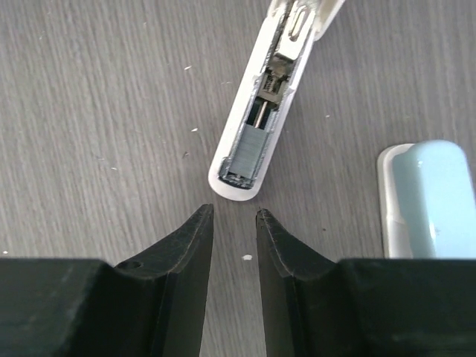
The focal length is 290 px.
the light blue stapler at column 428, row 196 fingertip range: 9 cm.
